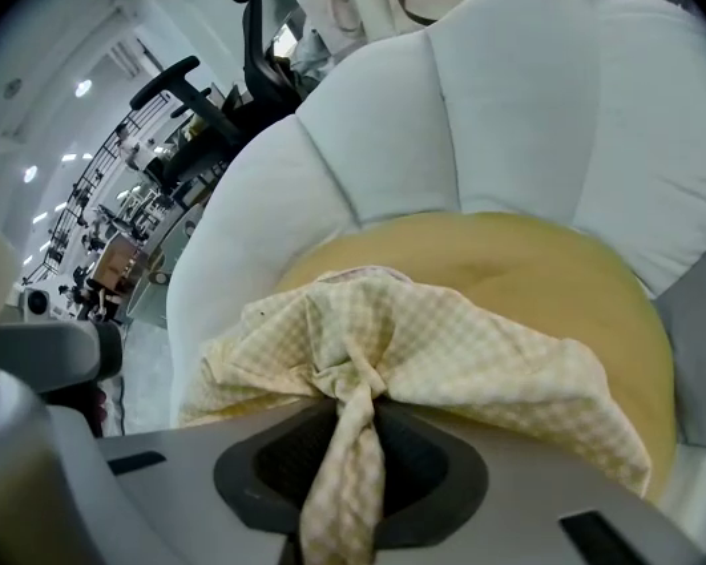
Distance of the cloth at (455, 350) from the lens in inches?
~3.8 inches
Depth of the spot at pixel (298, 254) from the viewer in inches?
~9.0 inches
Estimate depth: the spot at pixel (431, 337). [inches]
~4.1 inches
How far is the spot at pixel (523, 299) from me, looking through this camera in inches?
~4.3 inches
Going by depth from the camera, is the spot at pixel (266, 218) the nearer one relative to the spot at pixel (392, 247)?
no
